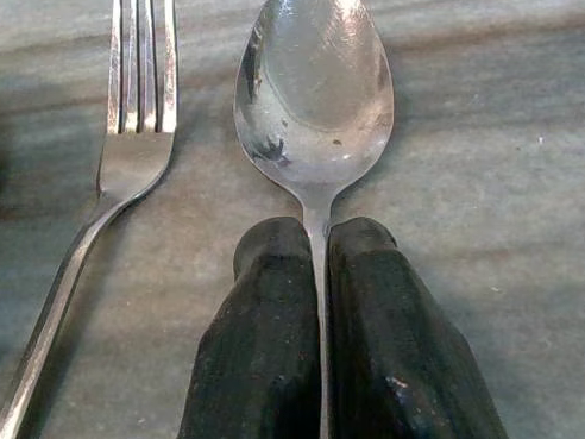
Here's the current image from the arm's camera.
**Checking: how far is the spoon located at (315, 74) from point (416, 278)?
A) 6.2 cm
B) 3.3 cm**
A

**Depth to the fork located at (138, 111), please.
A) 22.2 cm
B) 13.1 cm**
B

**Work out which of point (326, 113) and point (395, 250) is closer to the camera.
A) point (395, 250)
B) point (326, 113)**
A

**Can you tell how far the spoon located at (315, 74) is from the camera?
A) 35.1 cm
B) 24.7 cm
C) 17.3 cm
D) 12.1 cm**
D

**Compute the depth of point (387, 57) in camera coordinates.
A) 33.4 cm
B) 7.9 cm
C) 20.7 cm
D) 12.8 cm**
D

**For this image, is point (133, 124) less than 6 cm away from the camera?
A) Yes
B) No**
B

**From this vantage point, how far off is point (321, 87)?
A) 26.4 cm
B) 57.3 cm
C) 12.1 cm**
C

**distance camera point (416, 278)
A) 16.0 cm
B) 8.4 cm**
B

